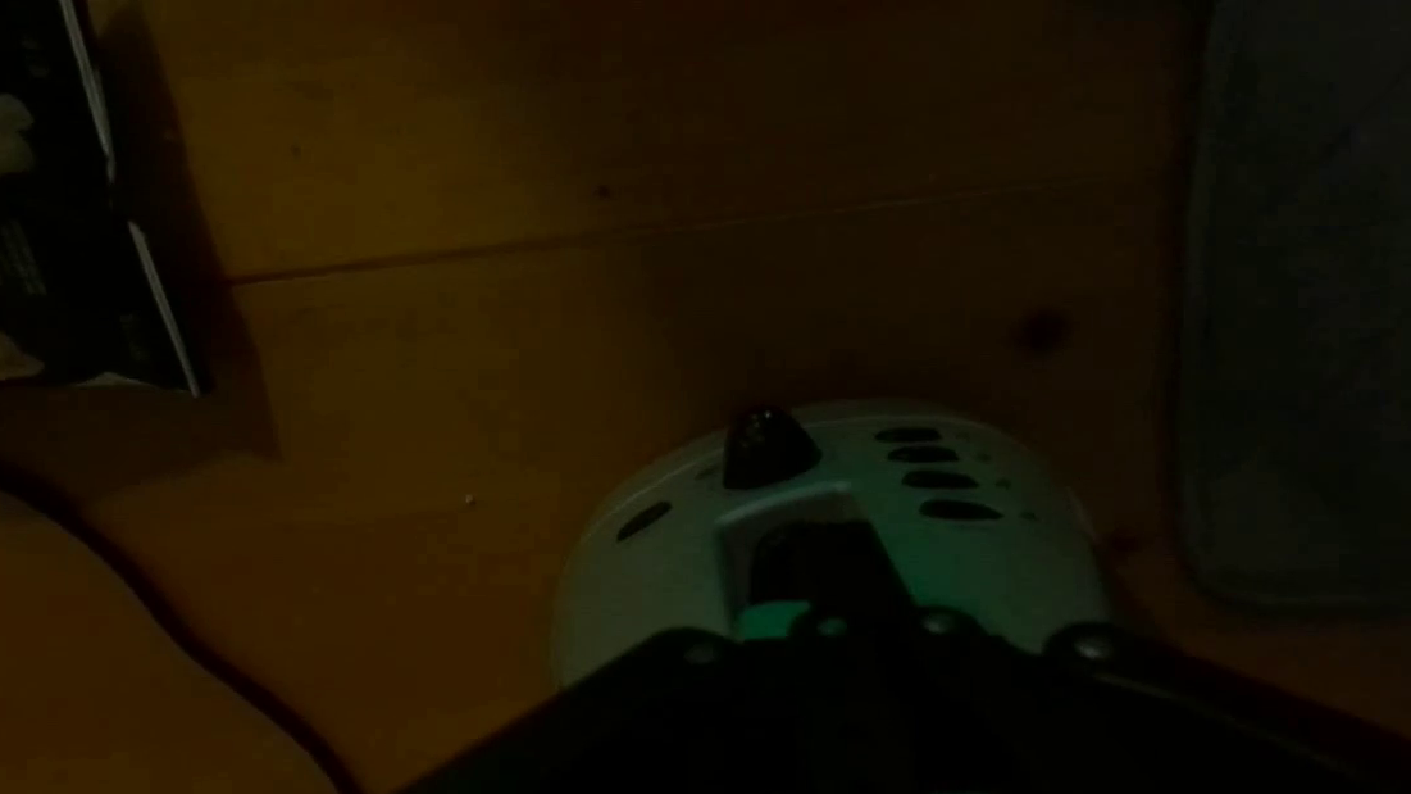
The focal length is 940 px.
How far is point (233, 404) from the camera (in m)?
0.29
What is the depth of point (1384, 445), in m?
0.29
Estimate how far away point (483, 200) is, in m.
0.28
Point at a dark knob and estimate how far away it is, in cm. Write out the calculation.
Pixel: (767, 453)
Opposite edges: (724, 447), (816, 447)
Size in pixels = 816 - 724 = 92 px
Actual size ≈ 2.2 cm
Depth = focal length · actual size / size in pixels = 940 · 2.2 / 92 = 22.5 cm
